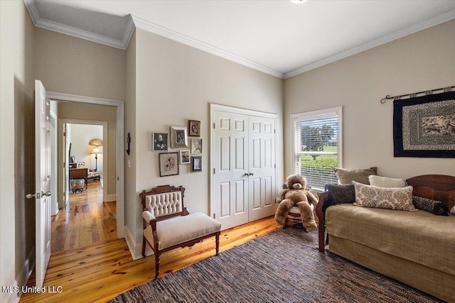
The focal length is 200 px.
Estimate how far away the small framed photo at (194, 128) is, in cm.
300.4
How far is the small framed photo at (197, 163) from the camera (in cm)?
303.7
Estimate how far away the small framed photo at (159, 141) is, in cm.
270.7
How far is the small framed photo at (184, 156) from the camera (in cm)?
293.4
